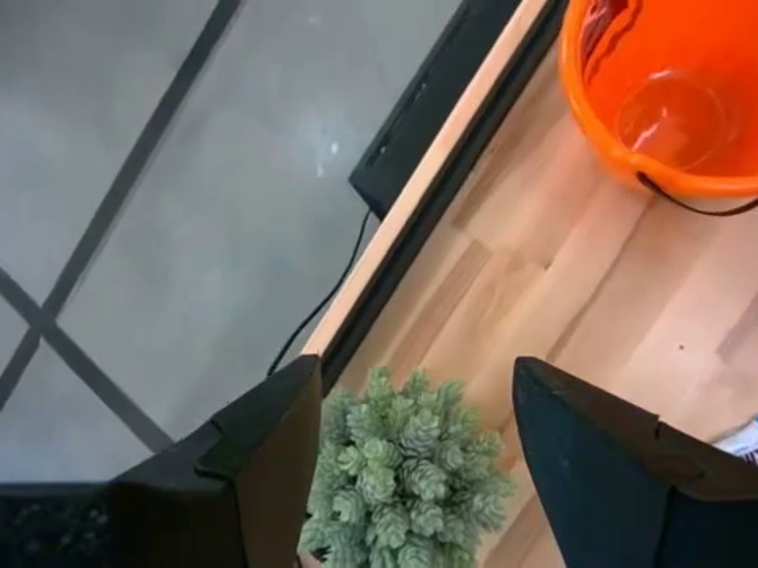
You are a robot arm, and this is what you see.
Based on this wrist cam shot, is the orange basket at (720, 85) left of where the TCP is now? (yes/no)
No.
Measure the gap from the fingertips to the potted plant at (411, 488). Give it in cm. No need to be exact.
approx 21 centimeters
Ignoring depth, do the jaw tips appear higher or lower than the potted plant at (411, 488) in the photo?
The jaw tips are higher in the photo.
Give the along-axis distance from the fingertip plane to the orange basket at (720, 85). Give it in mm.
301 millimeters along the approach axis.
